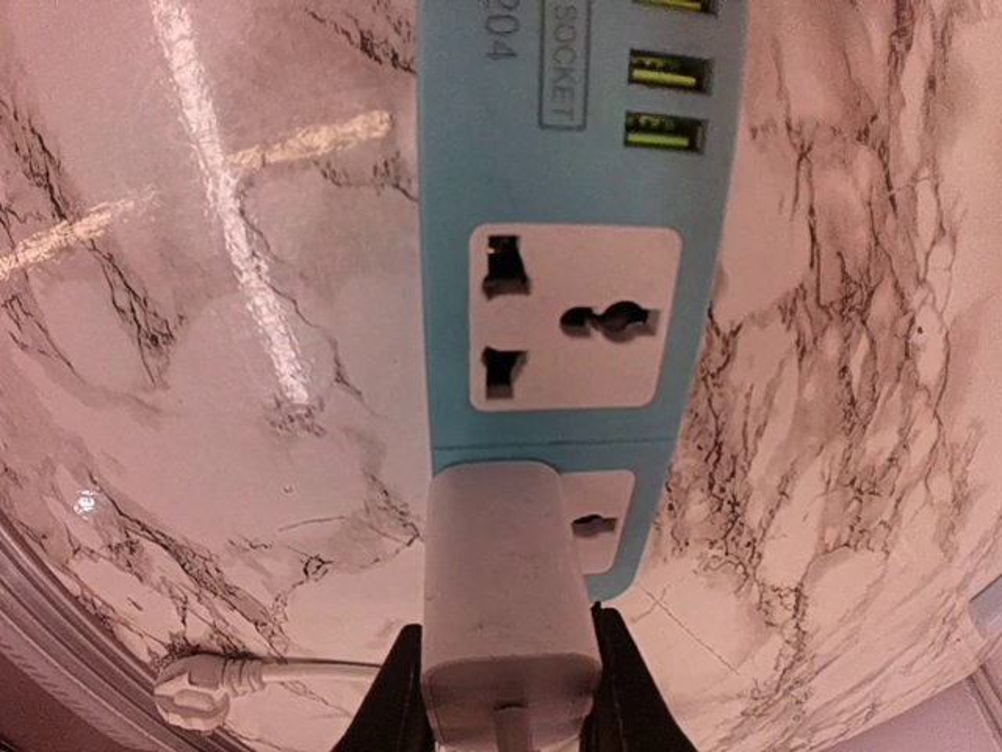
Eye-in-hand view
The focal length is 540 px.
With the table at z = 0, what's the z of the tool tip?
The drop is 56 millimeters.
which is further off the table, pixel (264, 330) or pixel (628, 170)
It's pixel (628, 170).
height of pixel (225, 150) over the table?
Its height is 0 millimeters.
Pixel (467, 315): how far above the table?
Its height is 31 millimeters.
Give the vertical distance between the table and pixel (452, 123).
Its height is 31 millimeters.
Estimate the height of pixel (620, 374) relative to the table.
Its height is 31 millimeters.
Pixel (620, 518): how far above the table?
It's 31 millimeters up.
